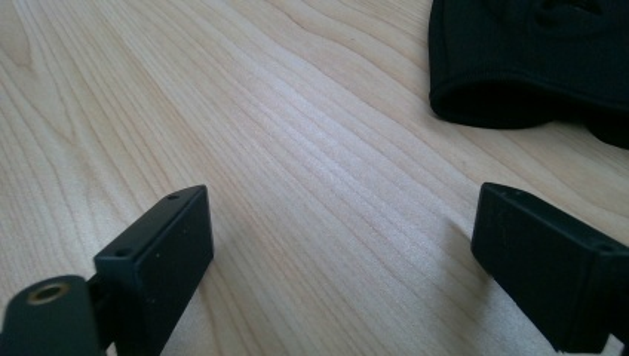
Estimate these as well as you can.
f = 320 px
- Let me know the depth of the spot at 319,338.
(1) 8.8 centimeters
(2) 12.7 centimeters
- 1
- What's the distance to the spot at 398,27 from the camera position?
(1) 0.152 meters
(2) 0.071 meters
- 1
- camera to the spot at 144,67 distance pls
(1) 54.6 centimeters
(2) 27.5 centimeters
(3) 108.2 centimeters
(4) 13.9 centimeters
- 4
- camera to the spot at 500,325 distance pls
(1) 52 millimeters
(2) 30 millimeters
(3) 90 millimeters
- 3
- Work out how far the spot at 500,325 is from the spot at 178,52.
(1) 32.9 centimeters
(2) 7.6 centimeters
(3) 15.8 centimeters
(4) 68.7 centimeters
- 3
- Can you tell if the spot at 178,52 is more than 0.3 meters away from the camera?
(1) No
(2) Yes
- 1
